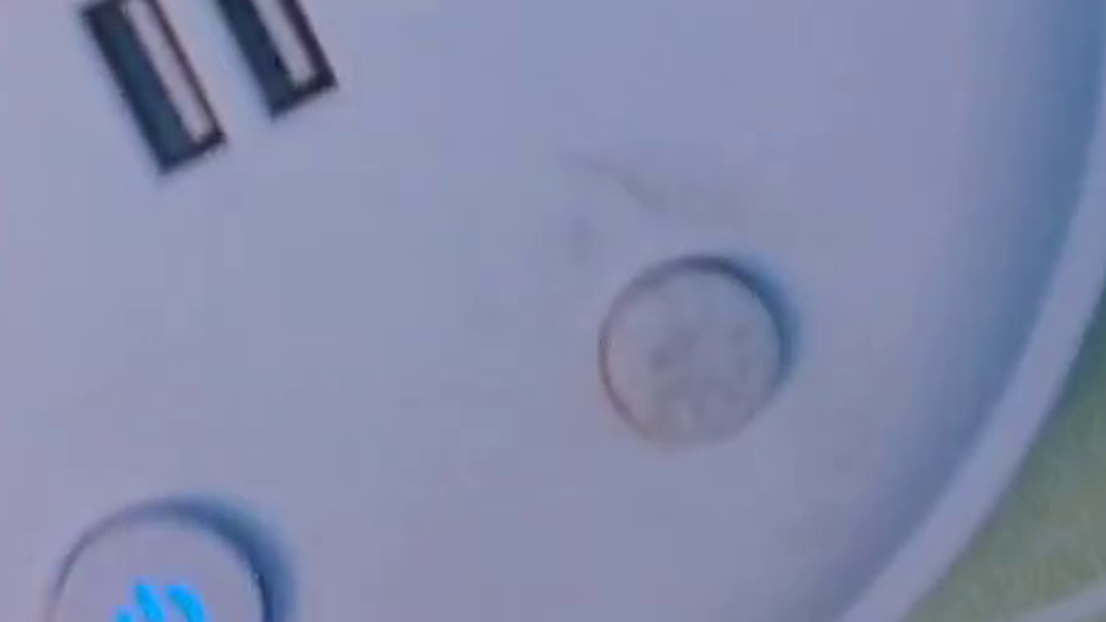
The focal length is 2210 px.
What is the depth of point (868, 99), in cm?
15.3
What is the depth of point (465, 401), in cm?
15.6
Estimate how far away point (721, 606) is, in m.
0.162
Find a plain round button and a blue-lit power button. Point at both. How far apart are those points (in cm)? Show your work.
Plain round button: at (691, 345), depth ≈ 15.4 cm
Blue-lit power button: at (160, 620), depth ≈ 15.8 cm
Gap in the image plane ≈ 4.2 cm
Depth gap = 15.8 - 15.4 = 0.4 cm
Total distance = √(gap in the image plane² + depth gap²) = √(4.2² + 0.4²) = 4.2 cm
